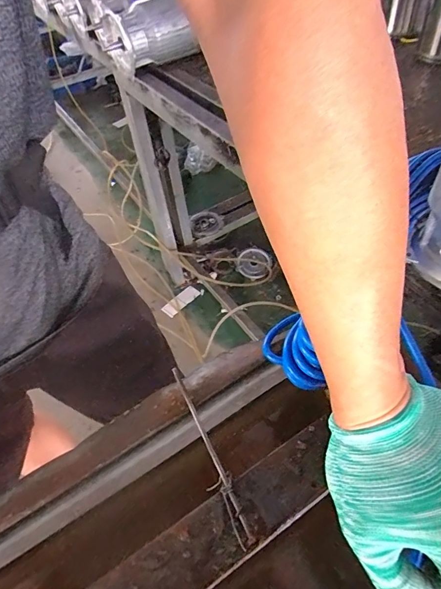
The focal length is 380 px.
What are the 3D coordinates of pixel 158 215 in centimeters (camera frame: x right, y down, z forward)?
(-20.4, -26.1, 124.0)

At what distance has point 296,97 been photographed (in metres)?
0.141

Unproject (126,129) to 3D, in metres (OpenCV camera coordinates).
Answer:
(-0.618, -1.084, 2.469)

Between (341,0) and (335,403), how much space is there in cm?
20.8

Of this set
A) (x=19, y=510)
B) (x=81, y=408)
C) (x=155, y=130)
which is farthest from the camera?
(x=155, y=130)

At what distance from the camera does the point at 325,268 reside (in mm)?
185

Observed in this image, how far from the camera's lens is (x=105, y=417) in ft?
1.987

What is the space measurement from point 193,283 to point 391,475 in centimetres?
133.8

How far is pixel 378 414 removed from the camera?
9.01 inches

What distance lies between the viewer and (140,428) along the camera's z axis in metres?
0.341

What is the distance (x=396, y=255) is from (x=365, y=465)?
131mm

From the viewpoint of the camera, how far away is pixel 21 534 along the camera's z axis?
306 millimetres

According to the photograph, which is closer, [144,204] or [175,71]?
[175,71]

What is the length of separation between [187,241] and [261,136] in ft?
4.041

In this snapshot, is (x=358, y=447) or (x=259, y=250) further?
(x=259, y=250)

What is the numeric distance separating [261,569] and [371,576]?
0.742 ft

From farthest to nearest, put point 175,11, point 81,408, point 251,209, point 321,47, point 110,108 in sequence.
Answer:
point 110,108 → point 251,209 → point 175,11 → point 81,408 → point 321,47

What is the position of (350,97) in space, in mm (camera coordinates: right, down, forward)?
(48, -73, 138)

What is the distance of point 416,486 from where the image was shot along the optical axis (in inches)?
8.66

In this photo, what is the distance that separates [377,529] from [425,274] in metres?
0.280

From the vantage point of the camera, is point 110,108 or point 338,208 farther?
point 110,108

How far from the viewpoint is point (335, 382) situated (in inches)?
9.19

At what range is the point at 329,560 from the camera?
0.396 metres
